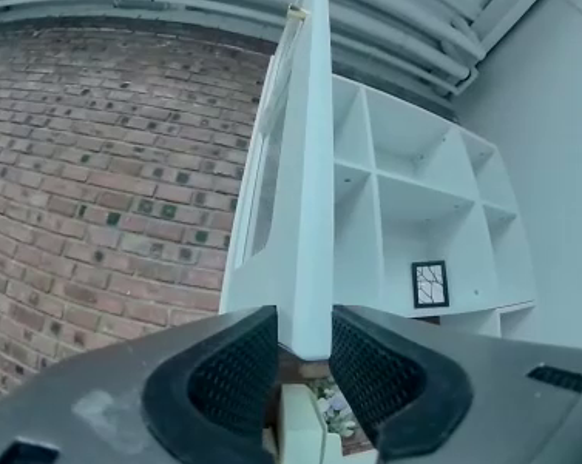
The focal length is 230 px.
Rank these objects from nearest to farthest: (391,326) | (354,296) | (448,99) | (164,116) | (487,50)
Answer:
(391,326) < (354,296) < (164,116) < (487,50) < (448,99)

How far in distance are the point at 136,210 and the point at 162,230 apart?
10.5cm

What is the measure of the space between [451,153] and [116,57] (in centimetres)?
147.1

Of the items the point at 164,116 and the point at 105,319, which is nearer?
the point at 105,319

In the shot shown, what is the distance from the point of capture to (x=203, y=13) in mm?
923

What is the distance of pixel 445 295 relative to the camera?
66.6 centimetres

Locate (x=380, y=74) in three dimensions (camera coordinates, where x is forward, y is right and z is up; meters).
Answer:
(1.174, 0.559, 0.959)

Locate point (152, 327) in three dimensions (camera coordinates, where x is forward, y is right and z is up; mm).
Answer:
(559, -363, -262)

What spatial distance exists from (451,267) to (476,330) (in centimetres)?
21.1

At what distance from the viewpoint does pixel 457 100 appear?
125.6 cm

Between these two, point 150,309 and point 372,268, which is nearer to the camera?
point 372,268

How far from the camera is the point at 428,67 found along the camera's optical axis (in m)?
1.059

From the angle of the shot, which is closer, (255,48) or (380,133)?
(380,133)

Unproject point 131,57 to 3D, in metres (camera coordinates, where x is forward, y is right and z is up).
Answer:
(0.746, -0.731, 0.752)

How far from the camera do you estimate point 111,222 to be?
0.592 meters

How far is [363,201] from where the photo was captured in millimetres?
533

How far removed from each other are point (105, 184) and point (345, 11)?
4.064 feet

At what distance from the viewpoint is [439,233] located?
73.4 centimetres

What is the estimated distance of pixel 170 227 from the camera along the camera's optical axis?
639mm

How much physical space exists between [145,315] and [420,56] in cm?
162.2

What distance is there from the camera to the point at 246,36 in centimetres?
96.2

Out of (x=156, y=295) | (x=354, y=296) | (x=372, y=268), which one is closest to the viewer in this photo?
(x=372, y=268)

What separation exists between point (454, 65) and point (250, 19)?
1.190 m
